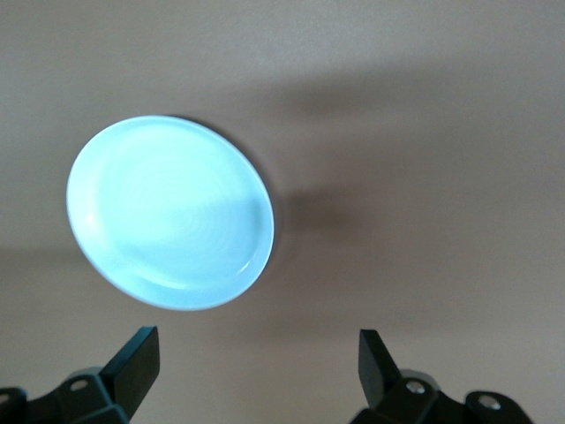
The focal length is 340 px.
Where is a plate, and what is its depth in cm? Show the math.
Location: (169, 208)
Edge pixels: (94, 136), (246, 289)
Size in pixels = sqrt((246 - 94)**2 + (289 - 136)**2) = 216 px
Real size ~ 18.9 cm
Depth = focal length * real size / size in pixels = 340 * 18.9 / 216 = 29.7 cm
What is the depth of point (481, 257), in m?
0.31
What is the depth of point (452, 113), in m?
0.26
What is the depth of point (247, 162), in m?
0.28
